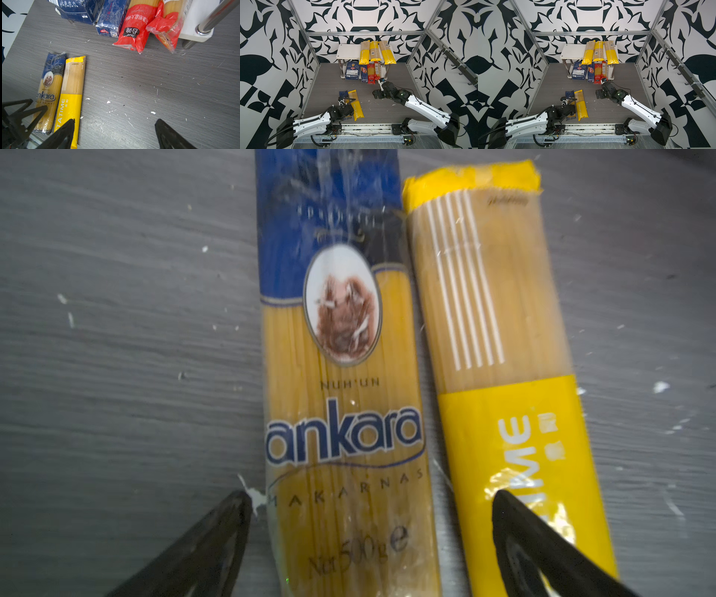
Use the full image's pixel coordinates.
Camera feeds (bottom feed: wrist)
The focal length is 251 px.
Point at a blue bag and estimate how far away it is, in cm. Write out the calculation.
Position in the image: (340, 381)
Edges: (265, 379), (418, 367)
Size in the image = √((418 - 265)² + (379 - 367)²) = 153 px
True size ≈ 7.5 cm
Distance = focal length · true size / size in the image = 251 · 7.5 / 153 = 12.3 cm
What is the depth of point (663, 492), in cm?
17.0
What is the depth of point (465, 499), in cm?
13.0
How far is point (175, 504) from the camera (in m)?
0.12
